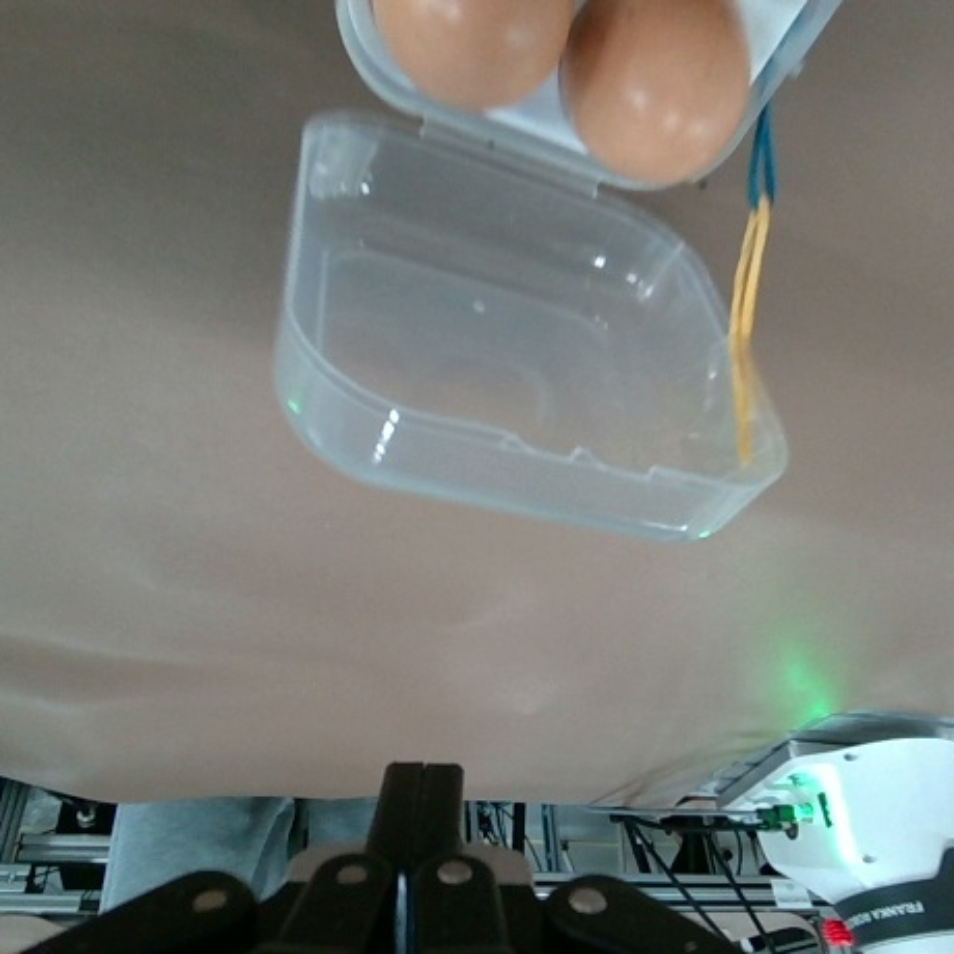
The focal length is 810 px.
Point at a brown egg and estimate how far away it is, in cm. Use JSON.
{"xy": [654, 73], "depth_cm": 16.4}
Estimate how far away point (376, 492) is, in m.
0.375
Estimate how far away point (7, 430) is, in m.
0.323
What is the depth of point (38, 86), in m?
0.214
